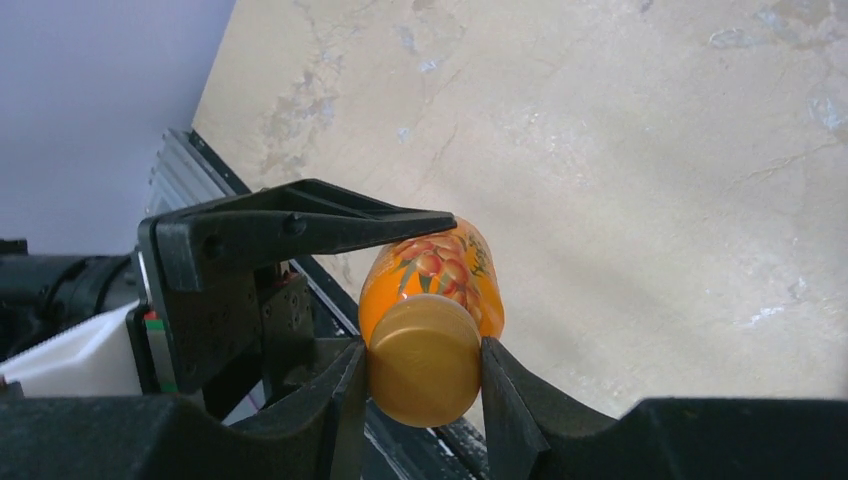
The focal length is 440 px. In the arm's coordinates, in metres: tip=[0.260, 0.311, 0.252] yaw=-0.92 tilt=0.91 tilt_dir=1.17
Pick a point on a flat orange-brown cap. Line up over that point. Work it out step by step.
Flat orange-brown cap: pixel (424, 361)
Spot straight below the gripper: (424, 352)
Gap right in the image ~ 0.006 m
Gap up in the image ~ 0.000 m
Image right, in the arm's axes = (cos(yaw), sin(yaw)) = (cos(-0.92), sin(-0.92)) = (0.606, -0.796)
Image up, in the arm's axes = (-sin(yaw), cos(yaw)) = (0.796, 0.606)
Move = gap right * image right + gap up * image up = 0.006 * (0.606, -0.796) + 0.000 * (0.796, 0.606) = (0.004, -0.005) m
Target = tip + move = (0.260, 0.311) + (0.004, -0.005) = (0.264, 0.306) m
Length of the move = sqrt(0.004**2 + (-0.005)**2) = 0.006 m
Already lined up (within 0.02 m)? 0.006 < 0.02, so yes
